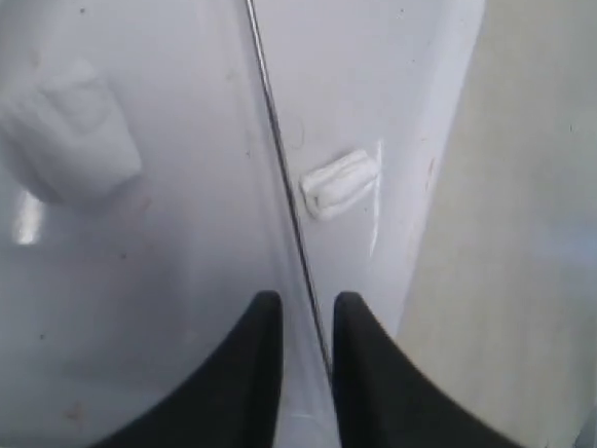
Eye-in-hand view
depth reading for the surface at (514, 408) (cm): 43
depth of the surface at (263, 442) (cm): 8
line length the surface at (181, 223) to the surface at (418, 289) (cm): 16
